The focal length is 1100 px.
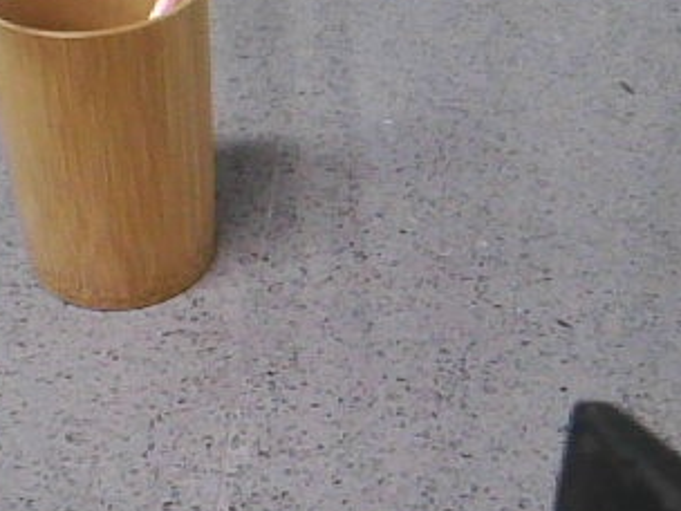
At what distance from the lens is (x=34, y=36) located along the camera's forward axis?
1.134ft

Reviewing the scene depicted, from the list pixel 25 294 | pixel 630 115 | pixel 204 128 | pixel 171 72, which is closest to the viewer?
pixel 171 72

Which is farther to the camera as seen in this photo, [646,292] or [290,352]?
[646,292]

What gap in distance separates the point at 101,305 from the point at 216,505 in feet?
0.331

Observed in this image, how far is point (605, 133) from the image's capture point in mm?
534

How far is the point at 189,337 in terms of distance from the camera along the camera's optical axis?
0.425 meters

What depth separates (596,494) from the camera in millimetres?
107

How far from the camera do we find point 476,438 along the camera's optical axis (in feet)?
1.306

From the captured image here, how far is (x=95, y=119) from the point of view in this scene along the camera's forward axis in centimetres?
36.7

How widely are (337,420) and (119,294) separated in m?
0.099

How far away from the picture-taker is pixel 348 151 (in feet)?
1.699

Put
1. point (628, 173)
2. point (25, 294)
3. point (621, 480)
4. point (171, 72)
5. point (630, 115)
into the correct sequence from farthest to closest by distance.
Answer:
point (630, 115), point (628, 173), point (25, 294), point (171, 72), point (621, 480)

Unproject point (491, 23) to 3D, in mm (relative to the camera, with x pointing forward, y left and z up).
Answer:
(606, -82, 127)

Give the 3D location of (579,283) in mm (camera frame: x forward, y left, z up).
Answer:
(458, -96, -11)

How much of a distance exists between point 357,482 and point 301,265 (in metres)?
0.107

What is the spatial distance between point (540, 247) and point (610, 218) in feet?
0.123

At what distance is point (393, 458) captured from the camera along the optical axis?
1.278ft

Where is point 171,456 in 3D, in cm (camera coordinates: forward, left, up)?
(38.5, 5.9, -7.0)

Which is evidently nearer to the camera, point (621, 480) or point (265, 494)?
point (621, 480)

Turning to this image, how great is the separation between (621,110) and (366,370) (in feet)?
0.705

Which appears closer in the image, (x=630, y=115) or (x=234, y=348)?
(x=234, y=348)

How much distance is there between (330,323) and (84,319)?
9.7 cm

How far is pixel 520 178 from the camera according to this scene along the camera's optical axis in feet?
1.666
